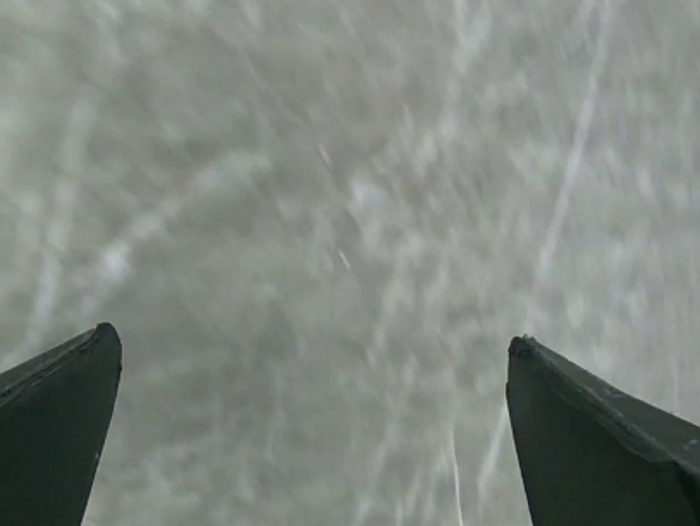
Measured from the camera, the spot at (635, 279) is 48.2 centimetres away.
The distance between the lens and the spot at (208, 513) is 34.1 centimetres.
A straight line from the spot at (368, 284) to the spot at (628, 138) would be 22.9 centimetres long.
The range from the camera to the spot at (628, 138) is 47.3 centimetres.
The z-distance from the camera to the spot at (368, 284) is 37.9 centimetres.
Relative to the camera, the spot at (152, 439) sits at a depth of 32.6 centimetres.
